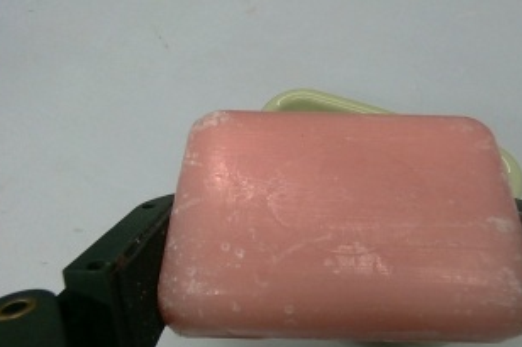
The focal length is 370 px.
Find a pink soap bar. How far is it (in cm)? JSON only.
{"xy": [344, 239], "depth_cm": 7.2}
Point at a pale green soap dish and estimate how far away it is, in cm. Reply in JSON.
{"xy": [302, 99], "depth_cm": 18.7}
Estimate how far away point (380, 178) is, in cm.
7.9
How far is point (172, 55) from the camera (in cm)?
27.0
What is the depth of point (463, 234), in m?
0.073
